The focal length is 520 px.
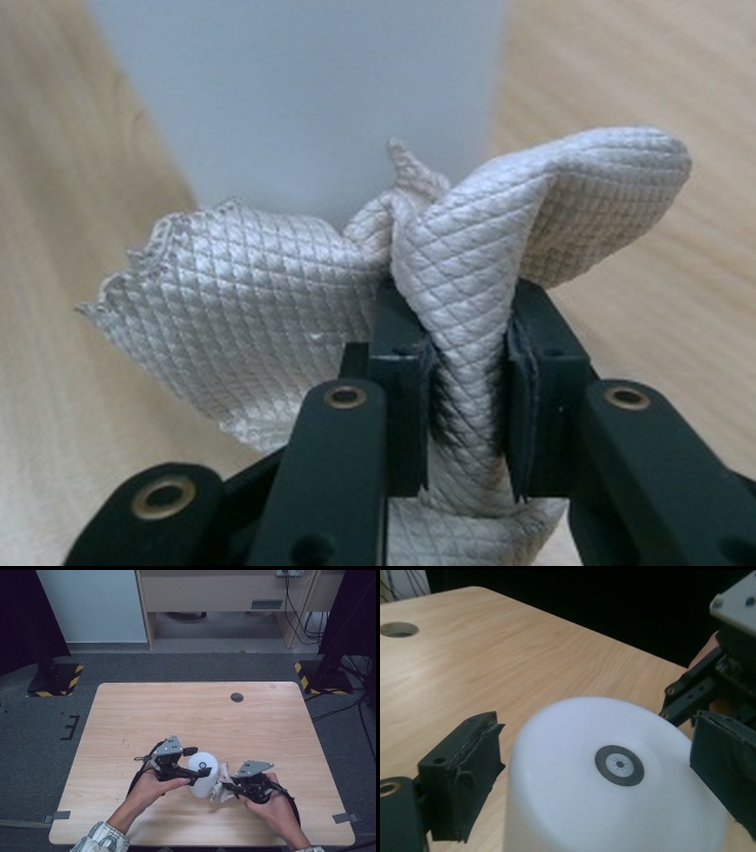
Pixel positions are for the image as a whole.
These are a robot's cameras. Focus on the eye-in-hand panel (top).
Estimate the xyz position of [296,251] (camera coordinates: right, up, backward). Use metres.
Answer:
(-0.015, 0.006, -0.097)

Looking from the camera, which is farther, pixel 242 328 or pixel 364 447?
pixel 242 328

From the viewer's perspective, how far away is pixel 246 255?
0.096 metres

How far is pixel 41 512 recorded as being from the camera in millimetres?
139

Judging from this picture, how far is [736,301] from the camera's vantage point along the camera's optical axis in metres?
0.151

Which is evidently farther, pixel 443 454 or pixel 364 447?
pixel 443 454

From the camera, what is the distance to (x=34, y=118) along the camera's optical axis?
0.725ft

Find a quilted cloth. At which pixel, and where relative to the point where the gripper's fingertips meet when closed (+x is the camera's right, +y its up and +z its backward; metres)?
(433, 272), offset (-0.008, 0.008, 0.030)

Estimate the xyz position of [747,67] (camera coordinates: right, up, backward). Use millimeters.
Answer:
(155, 91, -204)

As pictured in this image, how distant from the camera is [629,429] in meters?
0.060

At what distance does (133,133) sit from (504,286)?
0.608 ft

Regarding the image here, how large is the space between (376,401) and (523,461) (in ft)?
0.085

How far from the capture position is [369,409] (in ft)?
0.219

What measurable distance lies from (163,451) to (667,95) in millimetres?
220

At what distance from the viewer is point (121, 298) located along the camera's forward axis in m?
0.097

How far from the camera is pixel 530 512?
9.0cm

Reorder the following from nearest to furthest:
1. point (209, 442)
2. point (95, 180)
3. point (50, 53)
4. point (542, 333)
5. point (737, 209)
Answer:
1. point (542, 333)
2. point (209, 442)
3. point (737, 209)
4. point (95, 180)
5. point (50, 53)

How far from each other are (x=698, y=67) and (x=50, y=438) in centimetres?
26.9
